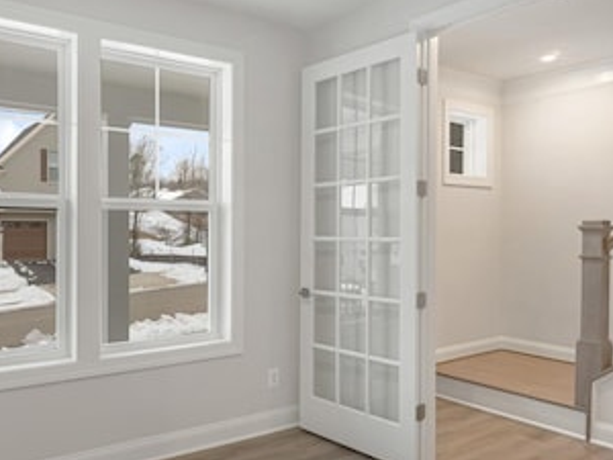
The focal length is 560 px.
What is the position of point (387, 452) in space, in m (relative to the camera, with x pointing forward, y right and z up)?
(3.24, 0.44, -1.28)

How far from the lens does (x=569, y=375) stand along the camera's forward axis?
4.73m

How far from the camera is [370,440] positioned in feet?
11.0

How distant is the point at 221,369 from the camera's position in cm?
345

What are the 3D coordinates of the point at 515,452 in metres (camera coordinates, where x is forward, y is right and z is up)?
(3.46, 1.22, -1.33)

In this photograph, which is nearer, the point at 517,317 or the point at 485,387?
the point at 485,387

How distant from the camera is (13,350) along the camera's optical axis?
276 cm

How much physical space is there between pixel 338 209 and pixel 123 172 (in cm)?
135

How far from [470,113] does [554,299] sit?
73.4 inches

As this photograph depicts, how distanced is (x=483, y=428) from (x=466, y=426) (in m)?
0.10

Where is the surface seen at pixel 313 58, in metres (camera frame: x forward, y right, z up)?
(3.87, 0.02, 1.16)

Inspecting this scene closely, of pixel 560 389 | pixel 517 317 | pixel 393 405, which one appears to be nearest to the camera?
pixel 393 405

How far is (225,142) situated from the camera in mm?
3558

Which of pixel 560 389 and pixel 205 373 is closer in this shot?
pixel 205 373

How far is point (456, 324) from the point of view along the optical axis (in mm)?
5341

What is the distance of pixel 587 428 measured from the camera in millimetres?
3715

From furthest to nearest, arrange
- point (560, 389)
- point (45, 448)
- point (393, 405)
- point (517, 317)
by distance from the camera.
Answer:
point (517, 317), point (560, 389), point (393, 405), point (45, 448)

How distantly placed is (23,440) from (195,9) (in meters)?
2.60

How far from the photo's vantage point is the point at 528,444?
3.61 meters

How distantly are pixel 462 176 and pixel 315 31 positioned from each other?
7.29 ft

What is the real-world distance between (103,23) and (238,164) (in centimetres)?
113

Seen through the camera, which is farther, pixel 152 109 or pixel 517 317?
pixel 517 317

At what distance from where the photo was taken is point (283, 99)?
3776mm
